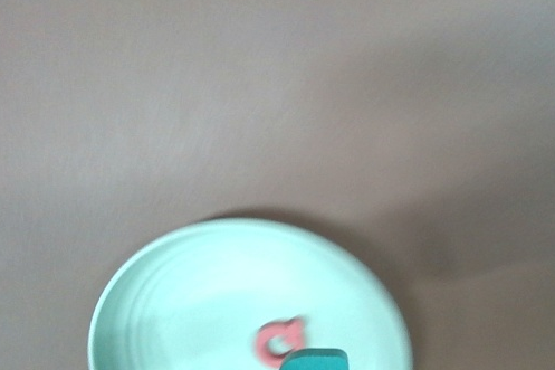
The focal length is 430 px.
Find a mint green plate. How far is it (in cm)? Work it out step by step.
Position in the image: (185, 306)
Opposite edges: (89, 346), (397, 308)
Span in pixels = √((397 - 89)² + (346 - 308)²) = 310 px
Real span ≈ 19.0 cm
Depth = focal length × real span / span in pixels = 430 × 19.0 / 310 = 26.4 cm
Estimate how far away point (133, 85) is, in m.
0.240
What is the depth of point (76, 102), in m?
0.243
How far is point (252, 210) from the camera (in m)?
0.262
